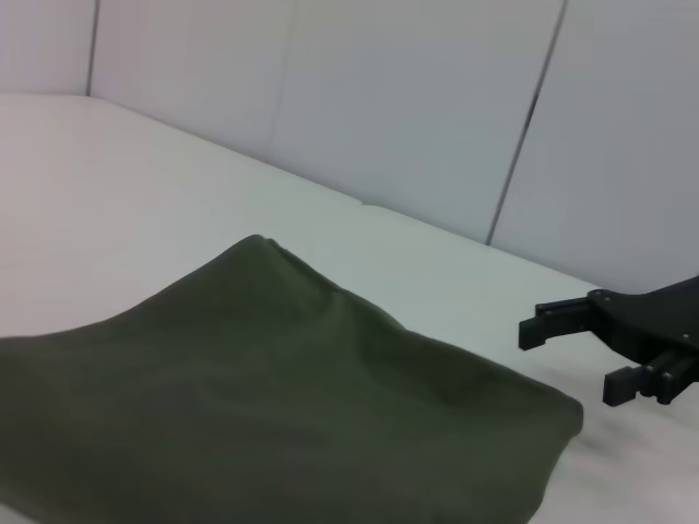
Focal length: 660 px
> At what distance from the camera does the point at (239, 91) appear? No need to be exact.
41 in
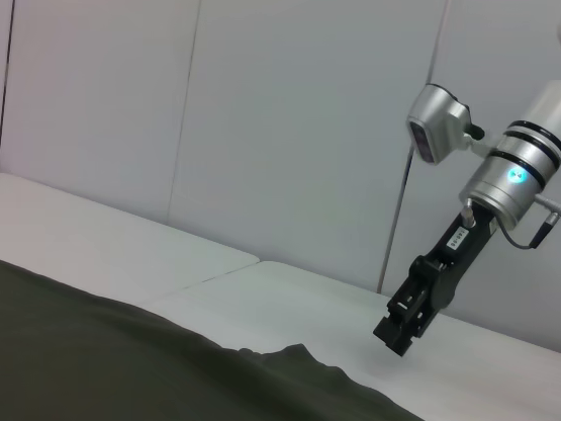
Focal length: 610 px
> At what distance from the camera does the point at (110, 129) appear? No need to be exact.
42 in
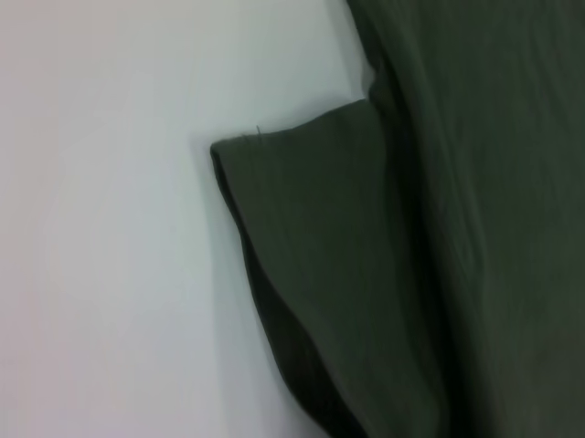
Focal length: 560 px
> At what distance from the camera does the point at (29, 34) appear? No need to be exact.
8 in
